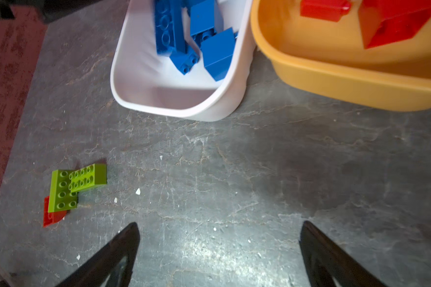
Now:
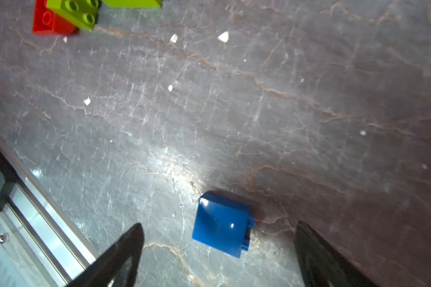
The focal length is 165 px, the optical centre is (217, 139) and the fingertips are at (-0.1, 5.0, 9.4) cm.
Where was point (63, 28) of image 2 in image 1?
[60, 215]
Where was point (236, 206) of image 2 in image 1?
out of view
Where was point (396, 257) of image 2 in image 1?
out of view
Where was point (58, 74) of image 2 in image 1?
[61, 243]
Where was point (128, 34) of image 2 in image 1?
[94, 204]
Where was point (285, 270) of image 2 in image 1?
out of view
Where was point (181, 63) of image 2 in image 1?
[121, 214]
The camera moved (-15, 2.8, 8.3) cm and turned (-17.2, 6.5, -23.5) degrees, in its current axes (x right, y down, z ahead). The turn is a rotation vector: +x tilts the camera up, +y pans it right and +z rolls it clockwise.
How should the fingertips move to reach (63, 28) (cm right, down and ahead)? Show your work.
In image 1: (60, 215)
Lens distortion: small, but non-square pixels can throw off triangulation
Depth by eye ~ 17.0 cm
Right of the camera ~ -15.9 cm
Down from the camera ~ -10.7 cm
From the fingertips = (right, down, depth) - fingertips = (-15.9, -10.7, 17.0) - (-0.1, 5.0, 9.4) = (-15.8, -15.7, 7.6) cm
Would closing now pinch that exact spot? no
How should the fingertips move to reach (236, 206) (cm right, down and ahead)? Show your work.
In image 1: out of view, so can't triangulate
Depth by eye ~ 12.5 cm
Right of the camera ~ 1.4 cm
Down from the camera ~ 4.8 cm
From the fingertips = (right, down, depth) - fingertips = (1.4, 4.8, 12.5) - (-0.1, 5.0, 9.4) = (1.5, -0.2, 3.1) cm
Would closing now pinch that exact spot? no
